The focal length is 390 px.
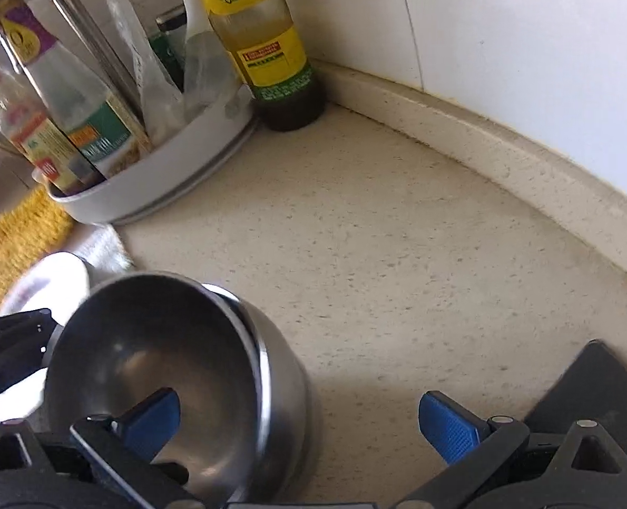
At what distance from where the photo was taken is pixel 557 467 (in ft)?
0.194

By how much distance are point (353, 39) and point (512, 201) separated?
0.207m

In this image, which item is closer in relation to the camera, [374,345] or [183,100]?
[374,345]

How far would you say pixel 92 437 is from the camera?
2.69 inches

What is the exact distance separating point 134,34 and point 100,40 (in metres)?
0.050

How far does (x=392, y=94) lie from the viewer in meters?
0.324

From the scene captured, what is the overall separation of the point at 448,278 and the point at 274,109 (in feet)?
0.784

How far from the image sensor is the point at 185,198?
37.1 centimetres

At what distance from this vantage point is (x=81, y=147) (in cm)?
32.6

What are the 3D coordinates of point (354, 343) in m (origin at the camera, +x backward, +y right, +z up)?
(-0.234, 0.025, -0.054)

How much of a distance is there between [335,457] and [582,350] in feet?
0.518

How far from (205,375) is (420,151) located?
25.8 cm

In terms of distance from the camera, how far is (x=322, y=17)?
339mm

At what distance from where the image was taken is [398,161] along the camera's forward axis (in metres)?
0.322

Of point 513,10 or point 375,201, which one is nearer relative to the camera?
point 513,10

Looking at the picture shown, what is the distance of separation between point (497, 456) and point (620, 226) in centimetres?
22.5

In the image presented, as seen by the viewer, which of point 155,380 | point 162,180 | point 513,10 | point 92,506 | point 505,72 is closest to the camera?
point 92,506

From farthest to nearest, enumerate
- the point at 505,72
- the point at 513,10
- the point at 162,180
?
the point at 162,180 > the point at 505,72 > the point at 513,10

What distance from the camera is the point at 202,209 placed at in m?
0.353

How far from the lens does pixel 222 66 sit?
0.370m

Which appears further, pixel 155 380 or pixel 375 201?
pixel 375 201

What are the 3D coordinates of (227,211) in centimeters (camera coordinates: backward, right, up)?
(-34.1, -7.5, 3.9)

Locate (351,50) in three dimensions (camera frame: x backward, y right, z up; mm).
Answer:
(-349, 38, 202)
